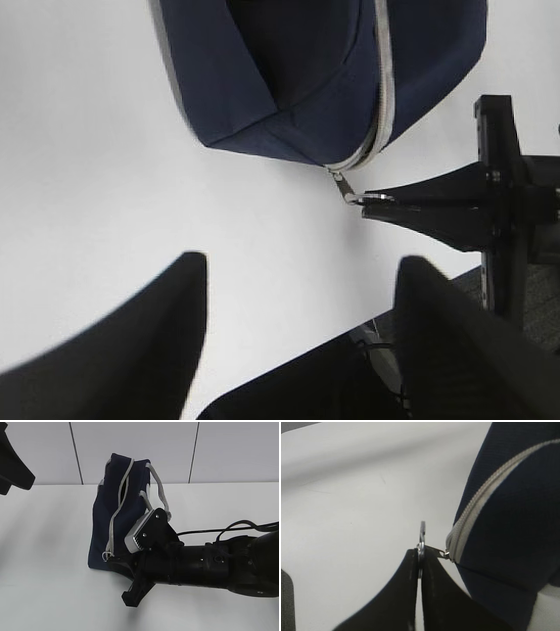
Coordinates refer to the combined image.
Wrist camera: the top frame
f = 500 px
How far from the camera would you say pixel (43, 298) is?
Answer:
36.6 cm
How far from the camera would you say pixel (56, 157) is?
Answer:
36.9 cm
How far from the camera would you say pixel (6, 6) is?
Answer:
36.0 cm
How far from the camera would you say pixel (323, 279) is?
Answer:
43.6 cm
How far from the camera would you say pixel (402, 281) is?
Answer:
11.4 cm
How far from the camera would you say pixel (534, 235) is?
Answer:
24.3 cm
